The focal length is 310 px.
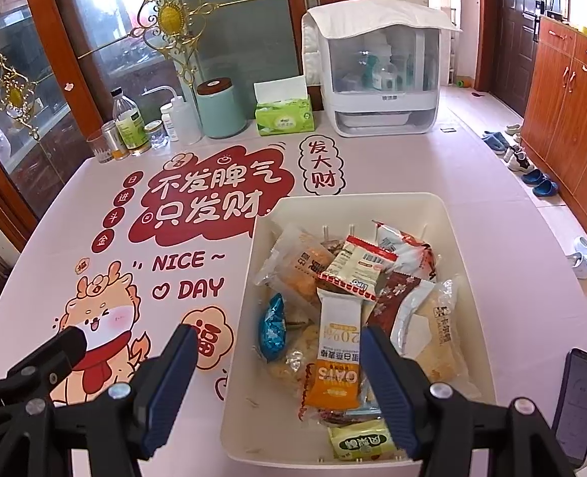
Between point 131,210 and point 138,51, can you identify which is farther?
point 138,51

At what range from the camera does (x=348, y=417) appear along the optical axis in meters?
0.257

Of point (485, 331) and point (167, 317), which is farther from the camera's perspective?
point (167, 317)

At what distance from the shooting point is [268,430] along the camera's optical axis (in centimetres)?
28.6

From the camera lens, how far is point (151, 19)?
57.0 cm

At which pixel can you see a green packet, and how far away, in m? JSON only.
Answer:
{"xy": [360, 442], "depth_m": 0.235}

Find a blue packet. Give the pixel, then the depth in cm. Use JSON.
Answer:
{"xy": [275, 328], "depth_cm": 32.7}

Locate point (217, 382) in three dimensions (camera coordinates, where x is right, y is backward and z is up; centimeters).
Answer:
(-9.0, -33.0, -17.2)

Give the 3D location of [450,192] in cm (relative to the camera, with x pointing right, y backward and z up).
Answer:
(28.5, -50.3, 8.4)

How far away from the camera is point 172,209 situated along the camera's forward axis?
1.845ft

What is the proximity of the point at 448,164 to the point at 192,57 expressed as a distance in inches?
26.18

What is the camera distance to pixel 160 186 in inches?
24.53

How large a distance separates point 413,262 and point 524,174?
192.7cm

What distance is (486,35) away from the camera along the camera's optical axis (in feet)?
6.779

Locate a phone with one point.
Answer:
(576,401)

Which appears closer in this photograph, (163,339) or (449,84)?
(163,339)

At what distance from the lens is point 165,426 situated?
7.4cm

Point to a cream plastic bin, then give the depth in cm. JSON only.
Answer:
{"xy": [452, 254], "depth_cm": 33.1}

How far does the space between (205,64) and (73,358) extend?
2.577 feet

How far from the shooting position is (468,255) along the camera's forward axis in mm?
409

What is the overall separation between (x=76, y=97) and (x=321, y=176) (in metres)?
0.750
